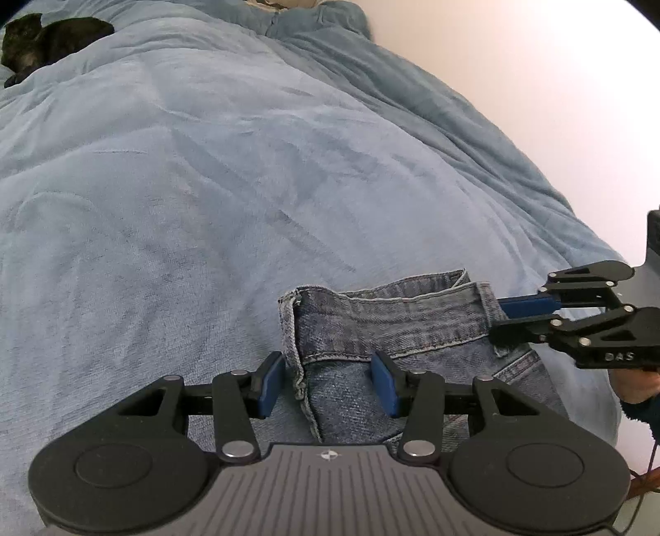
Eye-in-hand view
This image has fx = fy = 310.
Along the camera's viewing axis, the jeans at x=395, y=330 are 17 centimeters out.
For the bed at x=206, y=185 versus the plain pale wall at x=556, y=83, closer to the camera is the bed.
Between pixel x=377, y=409 and the plush blue fleece blanket at x=231, y=173, the more distant from the lens is the plush blue fleece blanket at x=231, y=173.
From the look of it, pixel x=344, y=36 is 84 centimeters from the camera.
Pixel x=299, y=313 lies at roughly 15 centimeters from the camera.
Measured from the camera, pixel x=348, y=207 is 24 centimeters away.
